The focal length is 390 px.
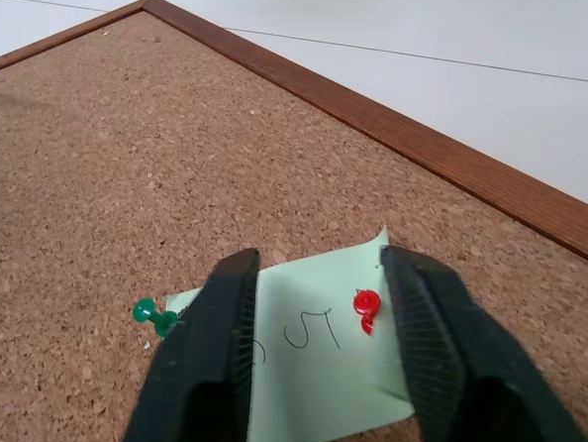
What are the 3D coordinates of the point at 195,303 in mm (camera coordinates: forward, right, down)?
(71, -18, 15)

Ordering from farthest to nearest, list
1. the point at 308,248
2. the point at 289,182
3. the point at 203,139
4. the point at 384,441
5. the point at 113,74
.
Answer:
the point at 113,74, the point at 203,139, the point at 289,182, the point at 308,248, the point at 384,441

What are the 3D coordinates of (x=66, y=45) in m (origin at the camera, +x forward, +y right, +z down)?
(0.267, -0.159, -0.123)

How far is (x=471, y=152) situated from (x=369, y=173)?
0.118 feet

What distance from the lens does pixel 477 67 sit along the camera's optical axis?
0.657ft

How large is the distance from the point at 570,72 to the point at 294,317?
0.592 ft

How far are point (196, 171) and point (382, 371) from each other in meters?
0.10

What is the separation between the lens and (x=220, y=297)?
0.07 m

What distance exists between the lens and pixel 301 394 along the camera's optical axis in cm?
9.3

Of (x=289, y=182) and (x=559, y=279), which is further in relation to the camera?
(x=289, y=182)

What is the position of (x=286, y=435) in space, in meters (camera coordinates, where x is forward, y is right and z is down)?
(0.088, -0.002, 0.049)

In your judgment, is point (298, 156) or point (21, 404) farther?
point (298, 156)

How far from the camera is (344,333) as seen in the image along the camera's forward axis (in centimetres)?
10.2

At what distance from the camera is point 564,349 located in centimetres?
9.3

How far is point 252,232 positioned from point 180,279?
1.09 inches

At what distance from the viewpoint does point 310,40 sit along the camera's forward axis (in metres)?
0.25

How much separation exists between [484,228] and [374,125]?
60 mm

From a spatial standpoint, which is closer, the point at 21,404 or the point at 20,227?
the point at 21,404

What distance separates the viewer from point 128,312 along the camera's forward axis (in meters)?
0.12

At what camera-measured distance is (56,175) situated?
0.17 meters

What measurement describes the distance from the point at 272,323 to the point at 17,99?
21.7cm

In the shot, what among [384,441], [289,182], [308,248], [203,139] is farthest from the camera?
[203,139]

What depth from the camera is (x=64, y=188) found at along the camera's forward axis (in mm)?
159
